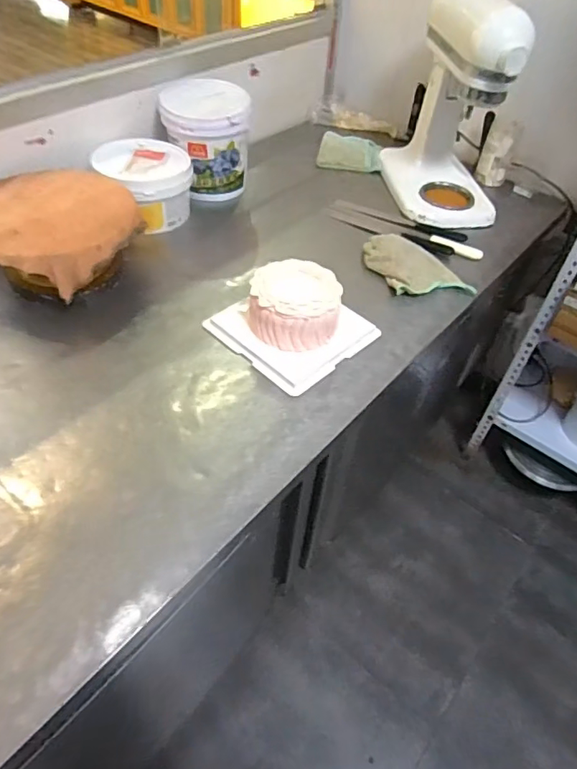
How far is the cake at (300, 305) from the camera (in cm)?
91.0
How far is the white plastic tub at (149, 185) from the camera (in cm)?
112.6
